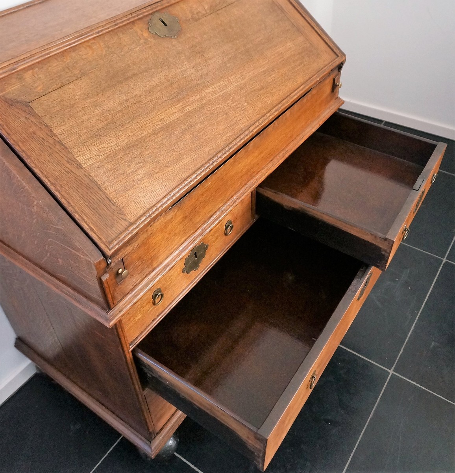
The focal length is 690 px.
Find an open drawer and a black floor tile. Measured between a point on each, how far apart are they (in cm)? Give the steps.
Open drawer: at (256, 336), depth ~ 178.6 cm
Black floor tile: at (392, 306), depth ~ 250.4 cm
Offset in the image plane ~ 52.1 cm
Depth offset = 250.4 - 178.6 = 71.8 cm
Distance = sqrt(offset in the image plane**2 + depth offset**2) = sqrt(52.1**2 + 71.8**2) = 88.7 cm
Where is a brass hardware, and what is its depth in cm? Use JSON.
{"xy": [164, 25], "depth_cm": 173.2}
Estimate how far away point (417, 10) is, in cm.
308.6
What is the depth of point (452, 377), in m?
2.274
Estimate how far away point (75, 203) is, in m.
1.444
